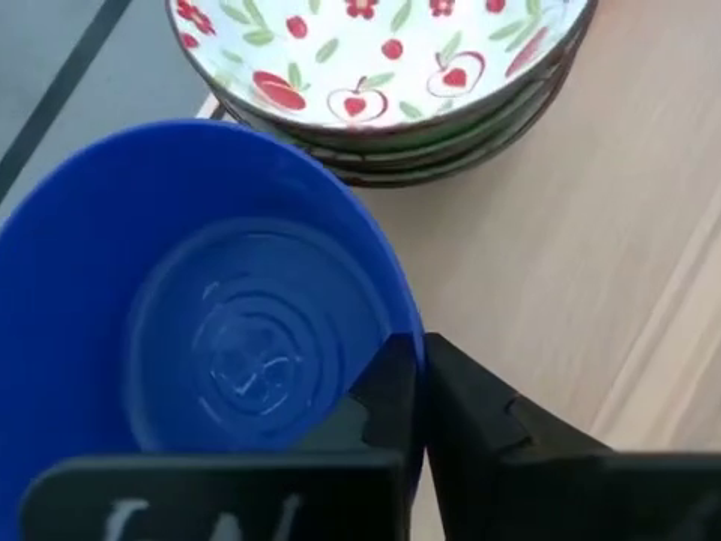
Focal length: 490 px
Is the point at (377, 421) or the solid blue mini bowl @ (176, 338) the nearer one? The point at (377, 421) is nearer the lens.
How far off is the point at (484, 347) from whoever took this picture? Report lengths in mm. It's roughly 188mm from the lens.
Camera-wise, the point at (419, 347) or the point at (323, 429), which is closer? The point at (323, 429), it seems.
Need depth of the point at (419, 230) from the camera. Report lengths in mm. 199mm, roughly.
In this picture, how far from the camera is the point at (484, 328)? Report lengths in mm. Close to 189mm.
What's the length of the vector from the point at (419, 347) to the point at (144, 377)? Report lengths in mm. The distance is about 91mm.
